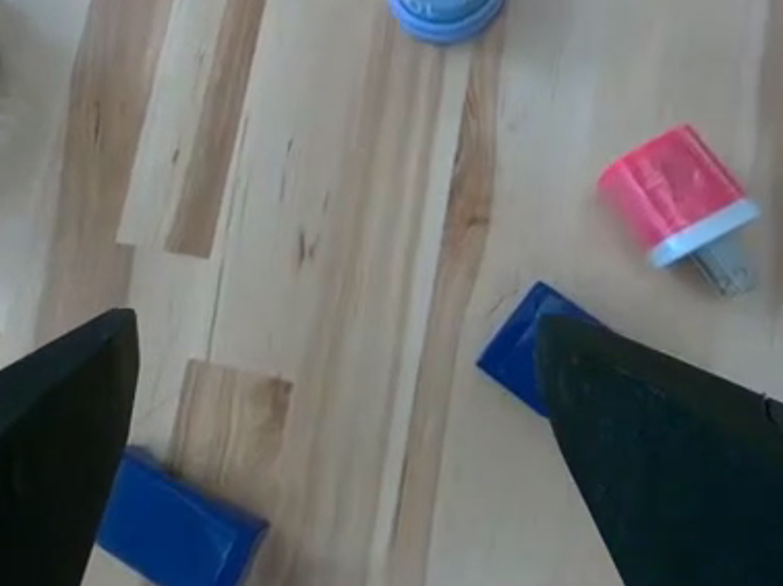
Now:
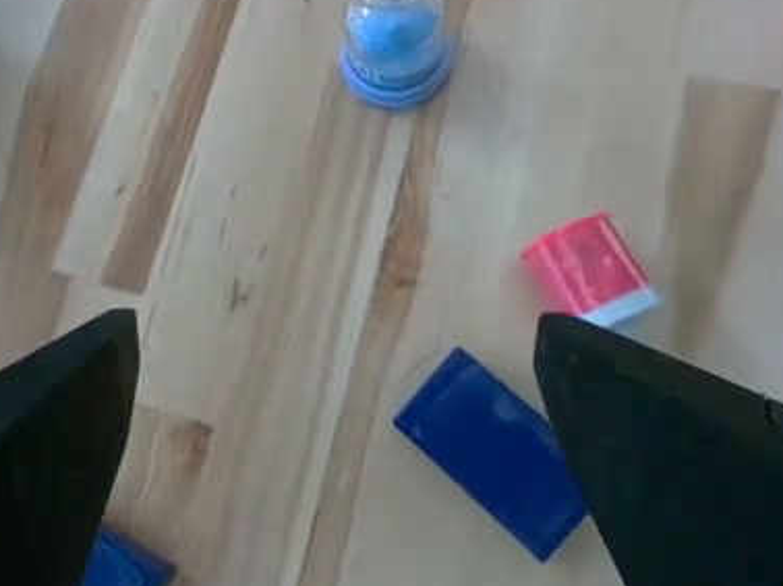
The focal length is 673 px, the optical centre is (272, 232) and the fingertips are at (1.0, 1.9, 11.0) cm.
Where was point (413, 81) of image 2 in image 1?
[467, 10]
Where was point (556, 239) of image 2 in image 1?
[636, 158]
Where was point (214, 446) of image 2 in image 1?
[295, 400]
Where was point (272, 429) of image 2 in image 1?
[352, 380]
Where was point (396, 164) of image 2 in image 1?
[457, 100]
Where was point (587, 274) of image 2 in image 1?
[674, 192]
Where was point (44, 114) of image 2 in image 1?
[92, 92]
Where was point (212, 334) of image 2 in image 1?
[282, 290]
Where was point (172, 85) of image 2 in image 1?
[217, 45]
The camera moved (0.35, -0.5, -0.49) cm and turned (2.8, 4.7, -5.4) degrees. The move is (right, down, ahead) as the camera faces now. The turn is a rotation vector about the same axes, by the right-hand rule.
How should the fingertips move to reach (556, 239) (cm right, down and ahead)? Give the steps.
Match in image 1: (636, 158)
Lens distortion: small
Without the rotation = (636, 158) rotated by (-2.8, -4.7, 5.4) degrees = (570, 224)
Shift in y = 224 − 239 = -15 px
Pixels from centre = 224 − 232 = -8 px
Depth = (focal length × move down − pixels from centre × move ahead) / shift = (673 × (-0.5) − (-8) × (-0.49)) / (-15) = (-336.5 − 3.92) / (-15) = -340.42 / (-15) = 22.7 cm
Right of the camera = (x − centre x) × depth / focal length = (556 − 272) × 22.7 / 673 = 9.6 cm
Down from the camera = (y − centre y) × depth / focal length = (239 − 232) × 22.7 / 673 = 0.2 cm
From the fingertips = (right, down, depth) − fingertips = (9.6, 0.2, 22.7) − (1.0, 1.9, 11.0) = (8.6, -1.7, 11.7) cm
Between the fingers? no
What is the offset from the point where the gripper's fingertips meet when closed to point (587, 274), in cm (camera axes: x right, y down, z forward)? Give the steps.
Match in image 1: (674, 192)
Lens distortion: small, but the parallax is too slight for a reliable depth
Estimated depth ≈ 21.2 cm
Right of the camera = (x − centre x) × depth / focal length = (587 − 272) × 21.2 / 673 = 9.9 cm
Down from the camera = (y − centre y) × depth / focal length = (274 − 232) × 21.2 / 673 = 1.3 cm
From the fingertips = (right, down, depth) − fingertips = (9.9, 1.3, 21.2) − (1.0, 1.9, 11.0) = (8.9, -0.6, 10.2) cm
Between the fingers? no
